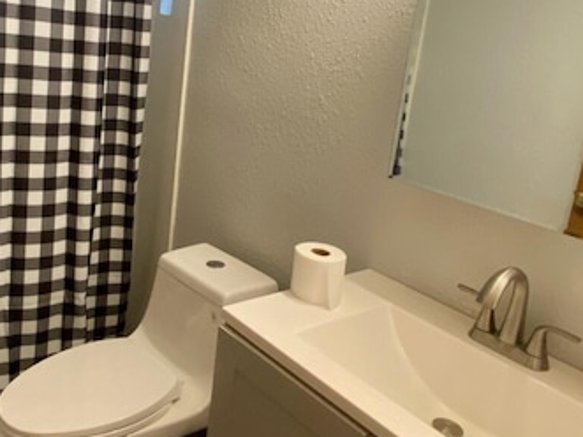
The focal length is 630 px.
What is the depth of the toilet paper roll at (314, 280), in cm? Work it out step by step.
Opposite edges: (317, 242), (318, 308)
True size ≈ 13.1 cm
Size in pixels = sqrt((318 - 317)^2 + (308 - 242)^2) = 66 px
Distance = focal length * true size / size in pixels = 630 * 13.1 / 66 = 125.0 cm
